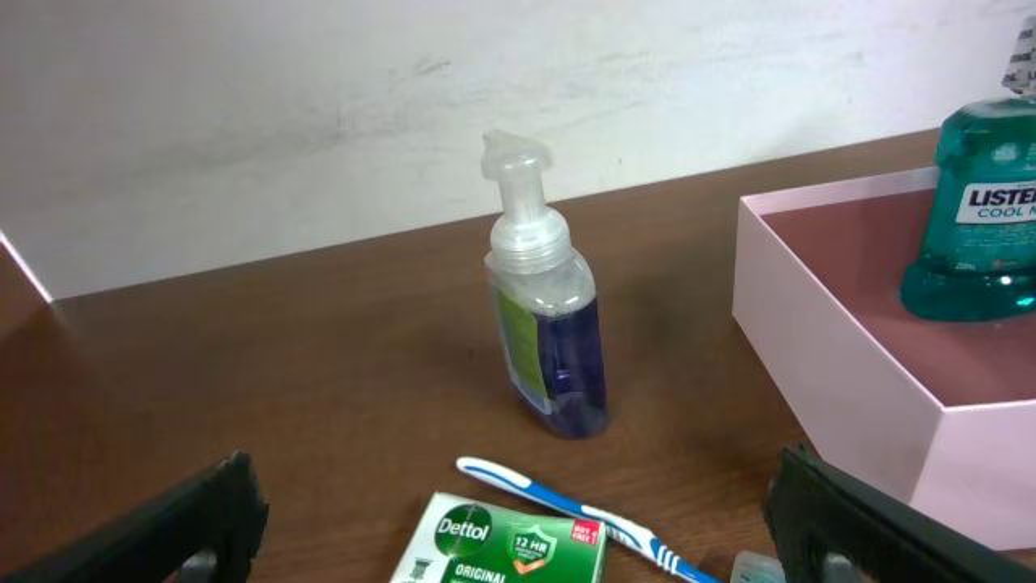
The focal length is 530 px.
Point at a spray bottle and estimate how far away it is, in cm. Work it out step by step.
Position in the image: (541, 277)
Edges: (492, 293), (590, 273)
Apparent span = √((590 − 492)² + (293 − 273)²) = 100 px
Actual span ≈ 5.3 cm
Depth = focal length × actual span / apparent span = 530 × 5.3 / 100 = 28.1 cm
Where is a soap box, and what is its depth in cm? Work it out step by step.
Position in the image: (479, 543)
Edges: (411, 537), (606, 537)
Apparent span = 606 − 411 = 195 px
Actual span ≈ 8.9 cm
Depth = focal length × actual span / apparent span = 530 × 8.9 / 195 = 24.2 cm
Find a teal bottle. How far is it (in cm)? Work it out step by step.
Position in the image: (968, 280)
Edges: (968, 106), (968, 319)
Apparent span = 319 − 106 = 213 px
Actual span ≈ 13.3 cm
Depth = focal length × actual span / apparent span = 530 × 13.3 / 213 = 33.1 cm
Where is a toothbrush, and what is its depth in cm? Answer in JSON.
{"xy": [483, 470], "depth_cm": 29.6}
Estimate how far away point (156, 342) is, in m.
0.512
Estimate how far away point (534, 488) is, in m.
0.280
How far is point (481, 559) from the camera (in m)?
0.228
